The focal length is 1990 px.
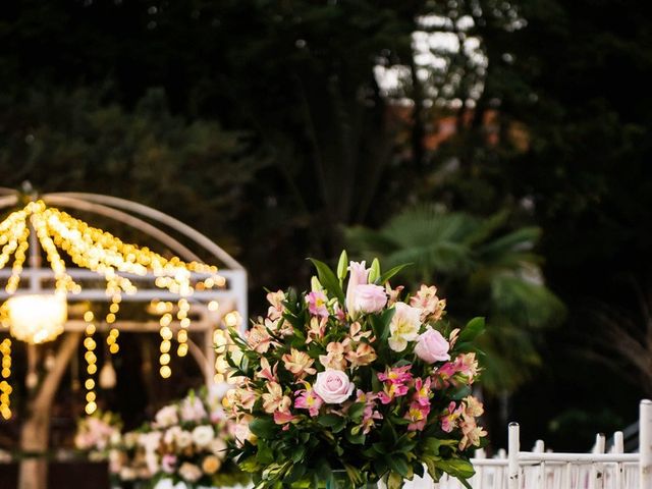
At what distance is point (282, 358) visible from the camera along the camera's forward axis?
11.9ft

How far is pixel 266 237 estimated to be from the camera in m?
21.3

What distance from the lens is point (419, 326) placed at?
12.0ft

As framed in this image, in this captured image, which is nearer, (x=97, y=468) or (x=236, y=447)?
(x=236, y=447)

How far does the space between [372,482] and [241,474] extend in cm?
592

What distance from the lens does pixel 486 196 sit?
2123cm

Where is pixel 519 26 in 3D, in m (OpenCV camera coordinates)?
(2.16, -2.44, 22.29)

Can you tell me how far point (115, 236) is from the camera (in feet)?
59.2

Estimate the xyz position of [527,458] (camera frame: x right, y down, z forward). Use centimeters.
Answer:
(51, 55, 508)

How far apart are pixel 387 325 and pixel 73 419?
17257 mm

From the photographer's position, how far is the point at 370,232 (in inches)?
689

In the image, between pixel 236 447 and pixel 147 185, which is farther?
pixel 147 185

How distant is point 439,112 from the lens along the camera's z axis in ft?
75.8

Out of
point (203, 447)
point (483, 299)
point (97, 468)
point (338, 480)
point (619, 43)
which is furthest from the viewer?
point (619, 43)

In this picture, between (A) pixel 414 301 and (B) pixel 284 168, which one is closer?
(A) pixel 414 301

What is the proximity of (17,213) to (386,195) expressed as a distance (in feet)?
34.7

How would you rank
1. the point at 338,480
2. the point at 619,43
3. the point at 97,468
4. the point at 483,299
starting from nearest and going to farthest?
the point at 338,480 → the point at 97,468 → the point at 483,299 → the point at 619,43

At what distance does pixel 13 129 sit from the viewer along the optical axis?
1899 centimetres

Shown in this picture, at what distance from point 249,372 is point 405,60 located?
61.7 feet

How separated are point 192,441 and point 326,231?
1231 centimetres

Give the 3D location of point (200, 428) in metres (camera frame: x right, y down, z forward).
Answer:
(-0.60, 0.87, 9.45)

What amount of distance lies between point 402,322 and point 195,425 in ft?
19.9

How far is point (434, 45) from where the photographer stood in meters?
22.6
